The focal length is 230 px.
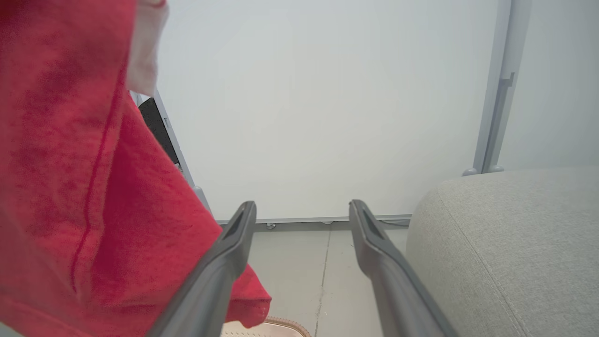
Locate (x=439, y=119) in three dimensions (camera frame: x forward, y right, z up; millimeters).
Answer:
(633, 393, 135)

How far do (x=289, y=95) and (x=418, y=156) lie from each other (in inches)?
16.59

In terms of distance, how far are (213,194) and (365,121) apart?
0.60 meters

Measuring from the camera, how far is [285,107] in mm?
685

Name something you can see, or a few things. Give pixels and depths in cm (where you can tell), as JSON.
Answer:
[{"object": "seat", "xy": [505, 243], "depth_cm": 26.7}, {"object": "jersey", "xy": [75, 186]}]

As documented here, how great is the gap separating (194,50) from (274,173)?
0.44 metres

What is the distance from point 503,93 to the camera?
579 millimetres

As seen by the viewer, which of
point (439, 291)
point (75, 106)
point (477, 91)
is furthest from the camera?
point (477, 91)

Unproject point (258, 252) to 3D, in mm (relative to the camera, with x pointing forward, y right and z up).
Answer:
(814, -136, -296)

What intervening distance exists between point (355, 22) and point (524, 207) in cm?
51.8

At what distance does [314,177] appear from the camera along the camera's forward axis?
0.77 metres

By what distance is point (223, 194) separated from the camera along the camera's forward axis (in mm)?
861

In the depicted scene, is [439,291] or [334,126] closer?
[439,291]

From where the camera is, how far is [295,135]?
2.361 ft

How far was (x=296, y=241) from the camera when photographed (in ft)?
2.74

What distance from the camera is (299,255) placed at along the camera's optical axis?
771 millimetres

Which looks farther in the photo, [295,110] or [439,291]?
[295,110]

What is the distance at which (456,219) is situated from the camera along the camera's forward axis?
342 millimetres
